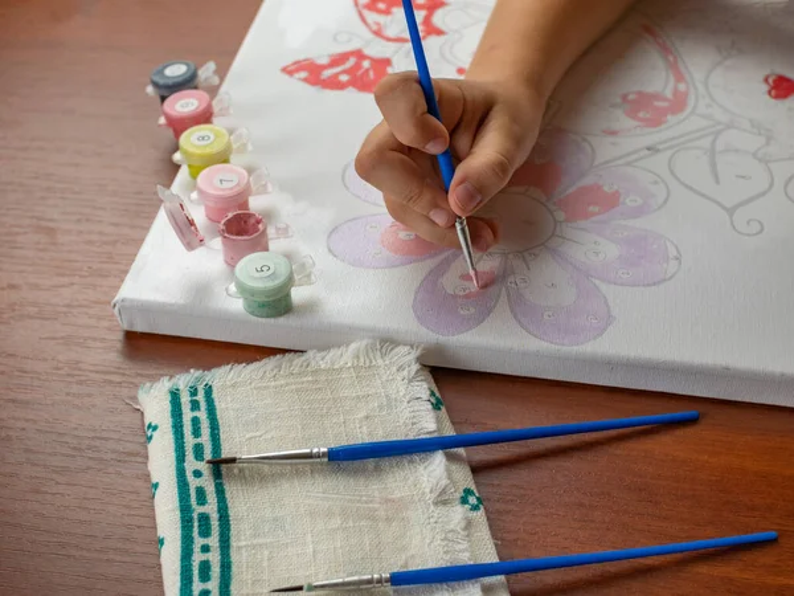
Could you tell me the width of the yellow paint pot at (204, 147)? (Unit: cm) Just the number. 2.2
Give me the width of the pink paint pot at (228, 190), please. (Unit: cm) Just the number. 2.0
From the camera, how far is the small paint pot at (229, 229)? (Unit: cm) Just the number. 58.6
the green paint pot at (265, 284), width
(Unit: cm) Just the number. 2.2
Determine whether the small paint pot at (229, 229) is wider than 0.77 cm. Yes
Is the blue paintbrush at (526, 564) or the yellow paint pot at (204, 147) the nearer one? blue paintbrush
Checking: how far is the pink paint pot at (228, 190) from my camera right now? (Unit: cm) Just the number. 59.8
Held next to each other, which is bigger, the paint pot lid at (180, 219) or the small paint pot at (229, 229)? small paint pot
